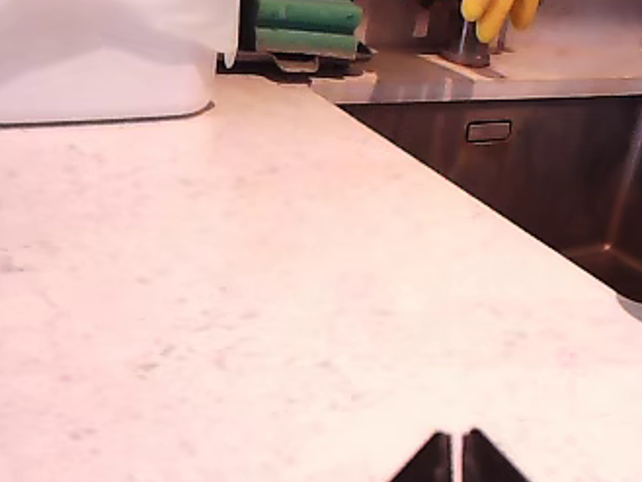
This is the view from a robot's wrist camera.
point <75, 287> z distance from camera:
412 mm
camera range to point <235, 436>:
326 mm
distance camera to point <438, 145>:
855 mm
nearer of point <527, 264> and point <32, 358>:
Point <32, 358>
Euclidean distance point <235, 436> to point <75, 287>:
126 mm
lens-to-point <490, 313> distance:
428 mm
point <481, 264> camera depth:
479 mm
